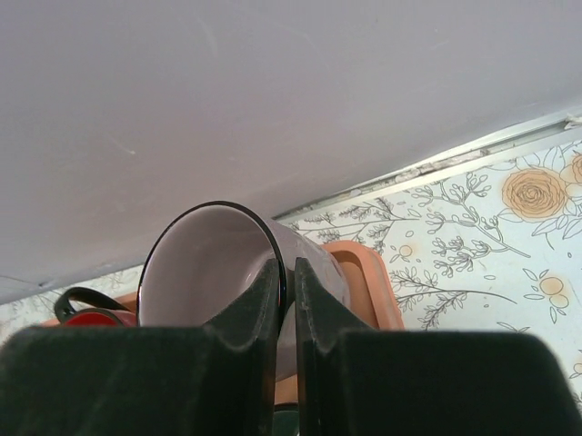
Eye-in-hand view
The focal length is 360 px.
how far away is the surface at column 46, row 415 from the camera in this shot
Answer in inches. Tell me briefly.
Approximately 1.2 inches.

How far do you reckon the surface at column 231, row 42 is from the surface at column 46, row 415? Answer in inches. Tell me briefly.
7.2 inches or so.

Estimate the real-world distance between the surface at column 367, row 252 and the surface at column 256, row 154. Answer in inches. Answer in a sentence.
It's about 4.1 inches.

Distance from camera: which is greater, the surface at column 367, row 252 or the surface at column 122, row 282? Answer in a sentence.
The surface at column 122, row 282 is deeper.

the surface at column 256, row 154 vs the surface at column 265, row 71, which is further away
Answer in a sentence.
The farther one is the surface at column 256, row 154.

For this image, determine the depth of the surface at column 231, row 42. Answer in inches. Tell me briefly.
Maybe 7.0 inches.

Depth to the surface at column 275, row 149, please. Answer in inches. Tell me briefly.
Approximately 10.1 inches.

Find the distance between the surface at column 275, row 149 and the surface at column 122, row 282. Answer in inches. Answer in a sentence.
It comes to 8.9 inches.

